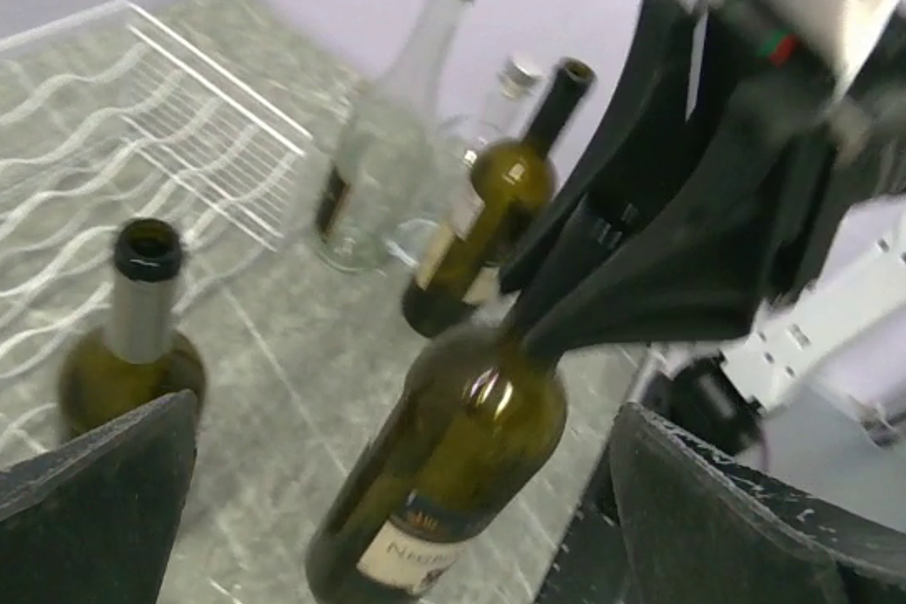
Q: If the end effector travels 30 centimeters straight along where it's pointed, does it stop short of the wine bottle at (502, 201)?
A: Yes.
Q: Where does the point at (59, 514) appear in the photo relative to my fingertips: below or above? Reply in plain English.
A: The point at (59, 514) appears below the fingertips in the photo.
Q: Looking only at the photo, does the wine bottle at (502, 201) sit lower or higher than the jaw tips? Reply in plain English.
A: In the photo, the wine bottle at (502, 201) appears higher than the jaw tips.
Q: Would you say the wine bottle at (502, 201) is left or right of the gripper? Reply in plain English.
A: The answer is right.
